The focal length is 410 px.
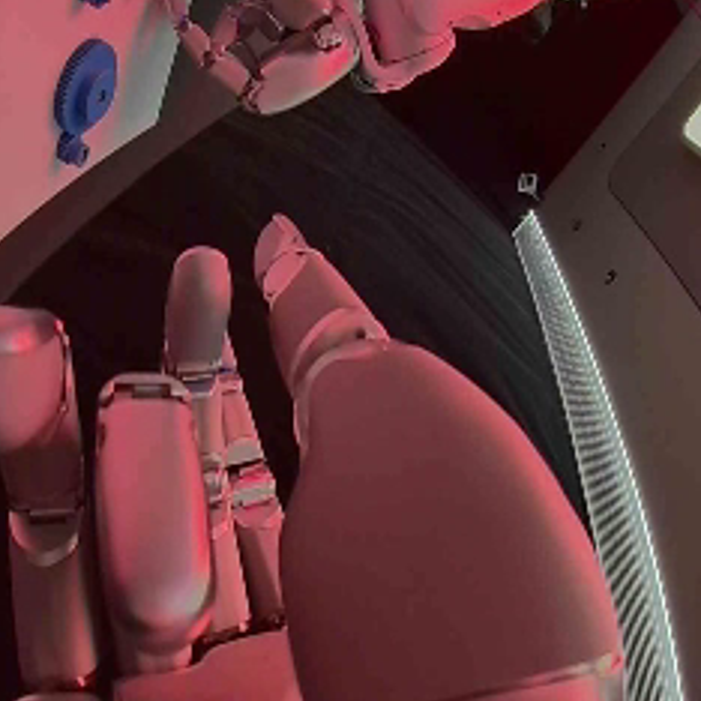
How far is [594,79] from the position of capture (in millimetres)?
2420

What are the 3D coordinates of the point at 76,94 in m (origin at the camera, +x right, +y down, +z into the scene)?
(-0.186, -0.148, 0.221)

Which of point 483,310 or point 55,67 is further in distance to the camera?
point 483,310

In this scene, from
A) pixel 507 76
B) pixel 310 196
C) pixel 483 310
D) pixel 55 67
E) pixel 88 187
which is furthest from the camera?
pixel 507 76

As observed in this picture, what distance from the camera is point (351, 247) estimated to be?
139.4cm

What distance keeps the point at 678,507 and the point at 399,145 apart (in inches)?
82.65

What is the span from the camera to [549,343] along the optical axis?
7.154 feet

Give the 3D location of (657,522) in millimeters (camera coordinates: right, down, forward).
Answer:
(1166, 488, 1219)

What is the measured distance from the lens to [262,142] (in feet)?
4.584

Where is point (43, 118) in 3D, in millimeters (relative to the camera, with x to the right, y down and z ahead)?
(-208, -135, 213)

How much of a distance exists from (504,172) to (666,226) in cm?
121.2

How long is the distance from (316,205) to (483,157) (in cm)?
179.0

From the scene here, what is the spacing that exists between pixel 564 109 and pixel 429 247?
1.692 m

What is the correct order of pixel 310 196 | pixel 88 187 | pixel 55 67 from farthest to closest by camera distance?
pixel 310 196 > pixel 88 187 > pixel 55 67

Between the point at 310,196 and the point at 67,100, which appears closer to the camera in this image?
the point at 67,100

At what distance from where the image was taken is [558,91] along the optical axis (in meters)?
2.472

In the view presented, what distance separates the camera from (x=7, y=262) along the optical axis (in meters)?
0.253

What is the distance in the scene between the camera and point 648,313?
5.433ft

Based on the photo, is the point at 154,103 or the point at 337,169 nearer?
the point at 154,103

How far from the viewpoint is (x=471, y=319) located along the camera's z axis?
1.714 m

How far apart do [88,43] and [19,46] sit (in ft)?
0.218

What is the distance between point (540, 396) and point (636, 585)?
0.822m

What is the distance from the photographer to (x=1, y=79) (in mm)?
157
